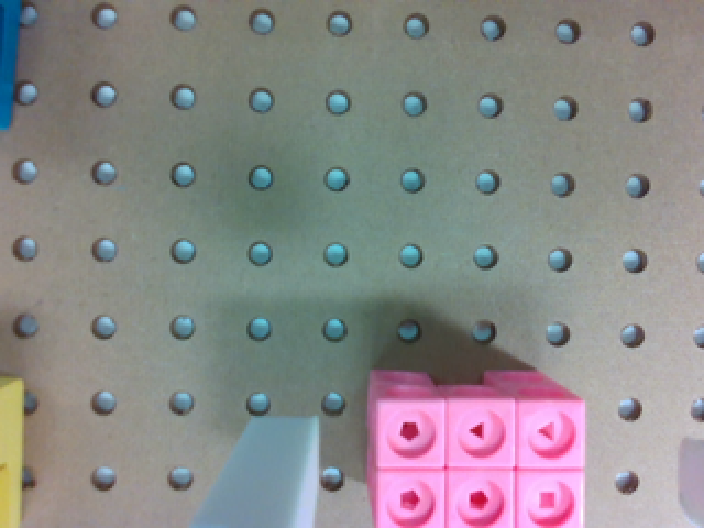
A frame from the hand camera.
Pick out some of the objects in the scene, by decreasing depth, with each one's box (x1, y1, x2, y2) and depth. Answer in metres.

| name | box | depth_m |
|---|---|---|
| yellow plastic block | [0, 376, 24, 528] | 0.216 |
| blue plastic object | [0, 0, 22, 130] | 0.216 |
| pink plastic block | [447, 469, 515, 528] | 0.196 |
| pink plastic block | [515, 469, 583, 528] | 0.196 |
| pink plastic block | [367, 466, 444, 528] | 0.196 |
| pink plastic block | [367, 385, 444, 469] | 0.193 |
| pink plastic block | [484, 372, 585, 469] | 0.193 |
| pink plastic block | [438, 385, 515, 469] | 0.191 |

